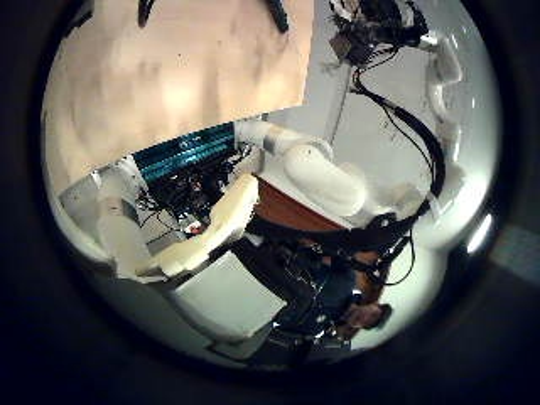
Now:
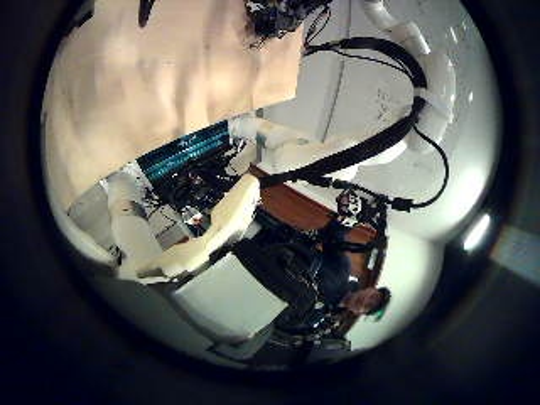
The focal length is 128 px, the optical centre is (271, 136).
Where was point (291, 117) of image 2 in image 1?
[295, 126]
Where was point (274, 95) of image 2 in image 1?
[280, 100]
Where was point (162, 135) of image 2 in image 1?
[162, 132]
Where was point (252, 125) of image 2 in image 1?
[259, 129]
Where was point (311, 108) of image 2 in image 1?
[316, 117]
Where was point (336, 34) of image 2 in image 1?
hidden
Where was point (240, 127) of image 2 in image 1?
[247, 130]
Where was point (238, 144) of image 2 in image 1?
[244, 149]
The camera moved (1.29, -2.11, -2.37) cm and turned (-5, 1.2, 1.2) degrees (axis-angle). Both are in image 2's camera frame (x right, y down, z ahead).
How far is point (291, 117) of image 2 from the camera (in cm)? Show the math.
Match in image 1: (295, 126)
Lens distortion: small
Without the rotation = (295, 126) rotated by (5, -1.2, -1.2) degrees = (292, 114)
Shift in y = 114 − 117 = -3 px, too small to triangulate
Estimated depth ≈ 133.5 cm
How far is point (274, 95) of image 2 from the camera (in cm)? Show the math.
Match in image 1: (280, 100)
Lens distortion: small
Without the rotation = (280, 100) rotated by (5, -1.2, -1.2) degrees = (277, 88)
Shift in y = 88 − 95 = -7 px, too small to triangulate
Estimated depth ≈ 56.0 cm
